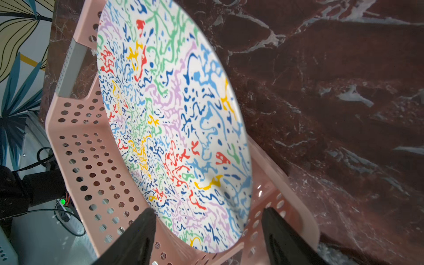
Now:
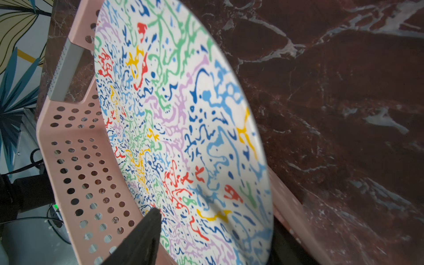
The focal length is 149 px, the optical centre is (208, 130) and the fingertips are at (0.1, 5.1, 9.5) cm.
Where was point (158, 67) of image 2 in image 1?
[156, 58]
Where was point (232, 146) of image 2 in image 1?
[219, 116]
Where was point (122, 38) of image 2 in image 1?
[123, 34]
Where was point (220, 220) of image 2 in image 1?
[214, 186]
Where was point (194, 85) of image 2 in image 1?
[186, 68]
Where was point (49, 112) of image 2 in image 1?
[56, 108]
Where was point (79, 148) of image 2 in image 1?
[85, 142]
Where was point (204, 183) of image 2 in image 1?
[199, 156]
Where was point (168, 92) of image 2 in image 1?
[165, 79]
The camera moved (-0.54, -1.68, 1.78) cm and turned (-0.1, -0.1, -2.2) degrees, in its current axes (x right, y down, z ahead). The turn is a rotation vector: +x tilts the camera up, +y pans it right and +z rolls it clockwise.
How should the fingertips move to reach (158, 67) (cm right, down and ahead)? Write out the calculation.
Match in image 1: (156, 58)
Lens distortion: small, but non-square pixels can throw off triangulation
Depth ≈ 10.6 cm
Right of the camera ≈ -3.5 cm
Down from the camera ≈ -4.1 cm
From the fingertips = (right, down, depth) − fingertips = (-3.5, -4.1, 10.6) − (0.1, 5.1, 9.5) = (-3.6, -9.2, 1.1) cm
Would the fingertips close on that exact spot? no
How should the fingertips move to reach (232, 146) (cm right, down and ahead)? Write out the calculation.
Match in image 1: (219, 116)
Lens distortion: small
Corrected for the turn = (219, 116) rotated by (0.1, 0.1, 2.2) degrees = (220, 116)
Shift in y = 116 − 146 = -30 px
Pixels from centre = 116 − 130 = -14 px
Depth = (focal length × move down − pixels from centre × move ahead) ÷ shift = (149 × (-1.68) − (-14) × 1.78) ÷ (-30) = (-250.32 − (-24.92)) ÷ (-30) = -225.4 ÷ (-30) = 7.5 cm
Right of the camera = (x − centre x) × depth ÷ focal length = (232 − 208) × 7.5 ÷ 149 = 1.2 cm
Down from the camera = (y − centre y) × depth ÷ focal length = (146 − 130) × 7.5 ÷ 149 = 0.8 cm
From the fingertips = (right, down, depth) − fingertips = (1.2, 0.8, 7.5) − (0.1, 5.1, 9.5) = (1.1, -4.3, -2.0) cm
Would the fingertips close on that exact spot? no
